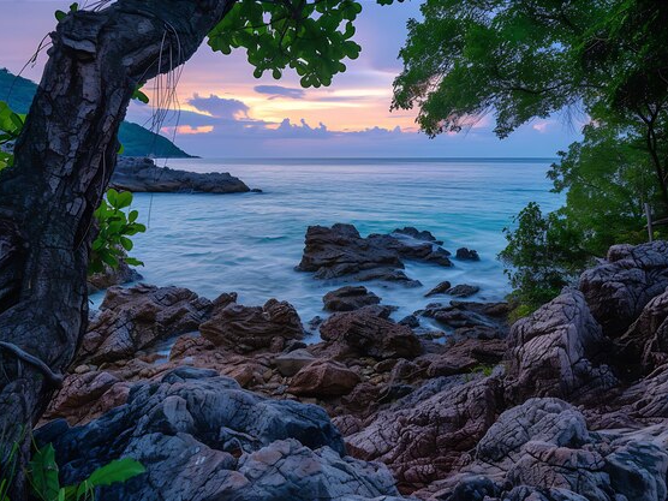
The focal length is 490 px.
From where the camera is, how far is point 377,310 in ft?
39.3

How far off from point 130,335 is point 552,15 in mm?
13197

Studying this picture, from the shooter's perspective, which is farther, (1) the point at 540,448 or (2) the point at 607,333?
(2) the point at 607,333

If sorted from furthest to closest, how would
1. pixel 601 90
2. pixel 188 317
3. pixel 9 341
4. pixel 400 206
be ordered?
pixel 400 206 → pixel 601 90 → pixel 188 317 → pixel 9 341

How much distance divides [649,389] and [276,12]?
13.3 ft

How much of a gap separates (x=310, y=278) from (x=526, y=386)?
44.3 feet

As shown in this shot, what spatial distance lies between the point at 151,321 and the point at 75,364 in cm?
203

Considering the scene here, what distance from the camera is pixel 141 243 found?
91.4ft

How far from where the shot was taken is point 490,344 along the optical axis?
8.56 meters

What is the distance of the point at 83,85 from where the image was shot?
1.82 meters

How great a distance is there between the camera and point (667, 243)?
6.35 meters

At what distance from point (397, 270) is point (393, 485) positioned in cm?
1543

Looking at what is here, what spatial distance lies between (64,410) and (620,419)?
20.0ft

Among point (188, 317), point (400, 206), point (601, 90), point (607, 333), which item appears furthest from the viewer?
point (400, 206)

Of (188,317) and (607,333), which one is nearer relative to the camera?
(607,333)

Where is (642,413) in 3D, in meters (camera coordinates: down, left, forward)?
(1.21, -2.28, 3.61)

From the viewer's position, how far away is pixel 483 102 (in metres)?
14.7

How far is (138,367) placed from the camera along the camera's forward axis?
8194 millimetres

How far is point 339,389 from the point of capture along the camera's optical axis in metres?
6.99

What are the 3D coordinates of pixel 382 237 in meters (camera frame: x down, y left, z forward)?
(-0.61, -2.27, 22.76)

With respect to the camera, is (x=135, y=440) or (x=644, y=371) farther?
(x=644, y=371)

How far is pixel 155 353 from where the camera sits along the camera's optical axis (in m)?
9.43

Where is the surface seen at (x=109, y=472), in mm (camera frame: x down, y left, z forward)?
(651, 656, 1420)
